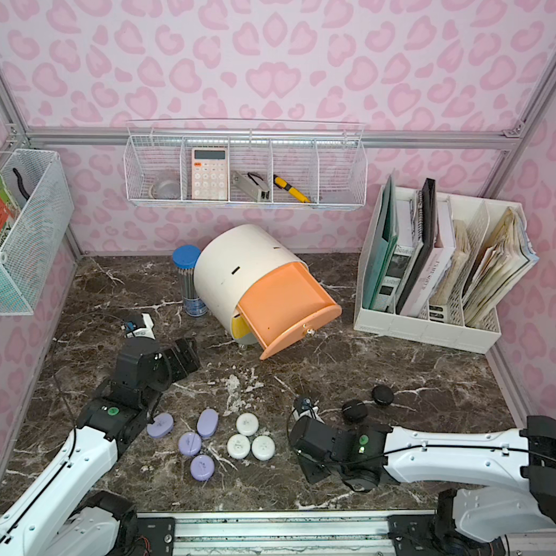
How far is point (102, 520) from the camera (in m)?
0.622
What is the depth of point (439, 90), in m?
0.908
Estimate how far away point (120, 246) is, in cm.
126.5
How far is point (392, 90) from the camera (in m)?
0.912
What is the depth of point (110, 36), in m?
0.824
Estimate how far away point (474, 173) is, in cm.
107.2
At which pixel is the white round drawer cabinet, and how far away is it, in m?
(230, 260), 0.931 m
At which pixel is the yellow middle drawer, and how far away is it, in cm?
(239, 327), 88.6 cm
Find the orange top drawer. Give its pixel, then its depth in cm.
(282, 306), 88.0 cm
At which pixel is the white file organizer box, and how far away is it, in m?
(434, 269), 0.915 m
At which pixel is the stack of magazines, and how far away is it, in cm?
(508, 251), 86.2 cm
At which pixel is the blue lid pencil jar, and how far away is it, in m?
(185, 256), 0.942 m
